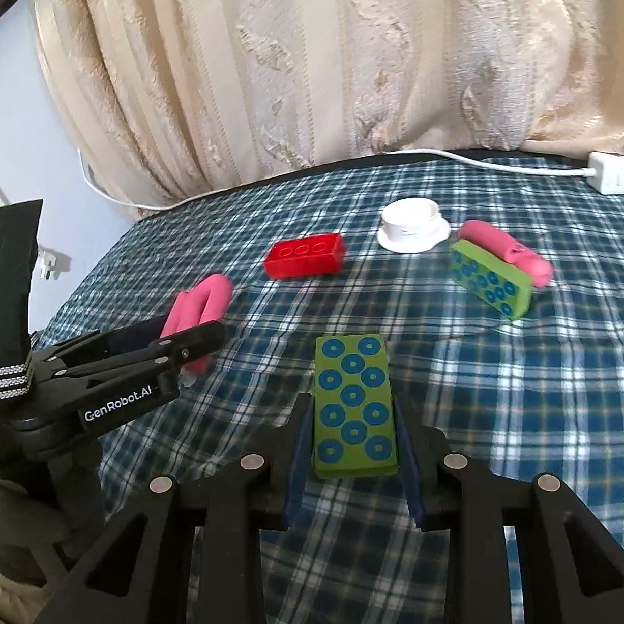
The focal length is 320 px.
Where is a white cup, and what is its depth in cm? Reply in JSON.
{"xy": [414, 225], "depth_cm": 24.5}
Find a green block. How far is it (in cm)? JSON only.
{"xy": [354, 406], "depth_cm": 11.5}
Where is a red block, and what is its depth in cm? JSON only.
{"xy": [304, 257], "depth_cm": 25.1}
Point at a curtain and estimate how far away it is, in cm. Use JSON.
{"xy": [355, 65], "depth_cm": 32.2}
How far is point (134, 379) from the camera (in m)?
0.104
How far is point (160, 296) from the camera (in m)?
0.321
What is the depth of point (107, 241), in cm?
55.5
